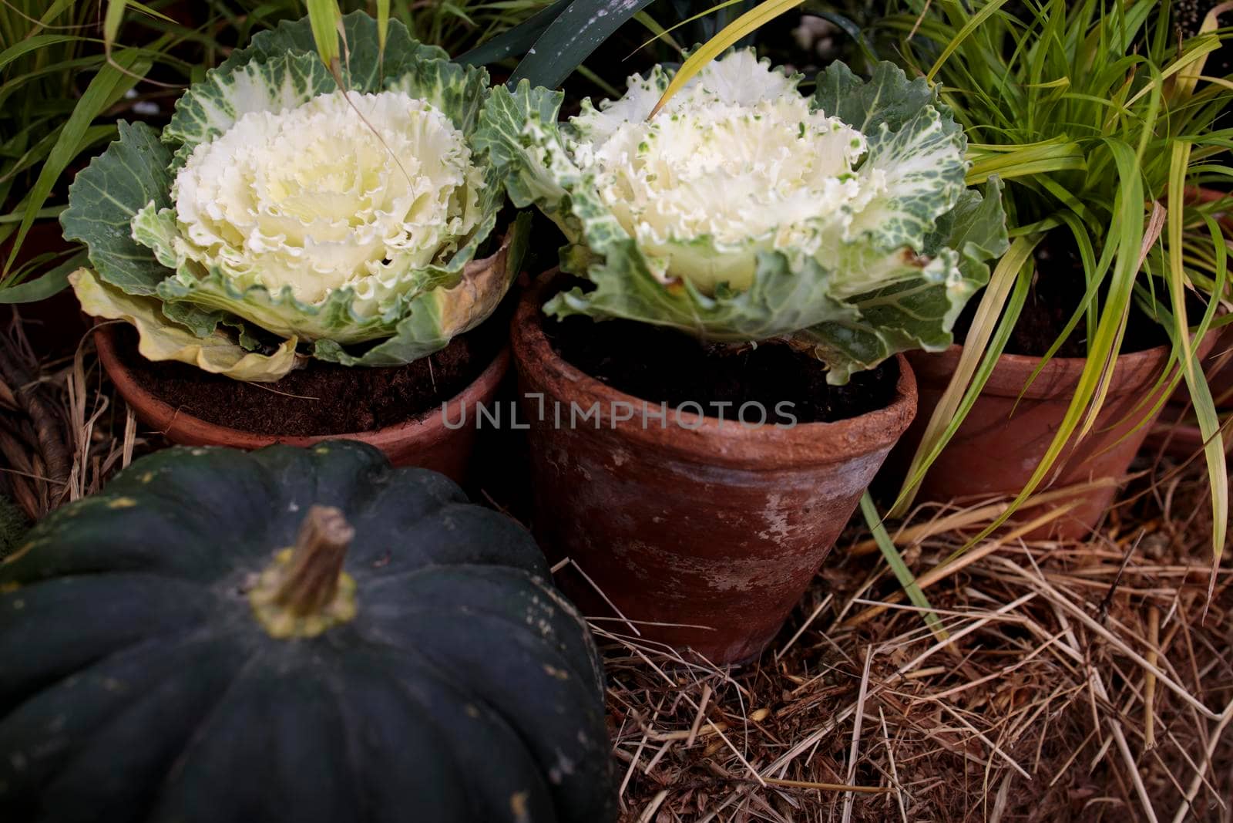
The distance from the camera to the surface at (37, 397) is 0.708 metres.
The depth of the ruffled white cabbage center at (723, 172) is 0.520 metres.
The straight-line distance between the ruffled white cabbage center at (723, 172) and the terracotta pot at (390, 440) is 0.209 metres.
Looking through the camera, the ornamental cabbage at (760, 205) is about 0.515 metres away.
